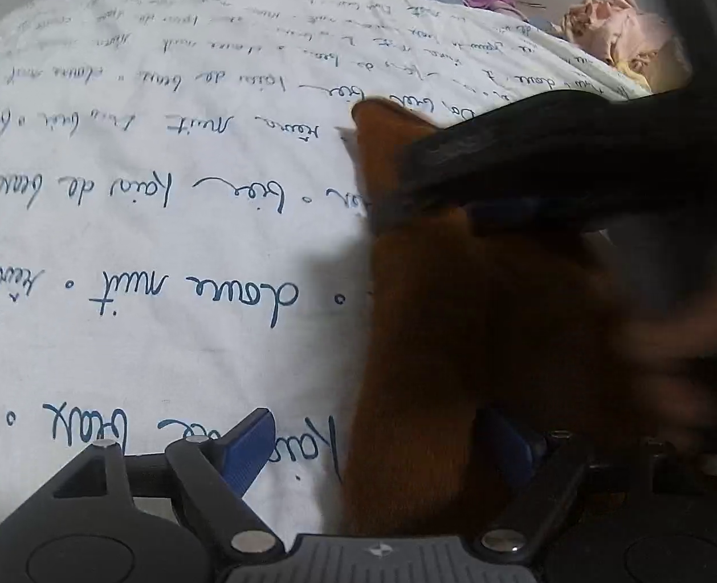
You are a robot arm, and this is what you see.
* **the surface at <21, 289> distance from lens (cm):** 15.1
* **camera depth of the surface at <471, 546> (cm):** 5.7
* **the surface at <266, 436> camera depth (cm):** 12.6
* **the surface at <45, 465> range from camera (cm):** 11.3
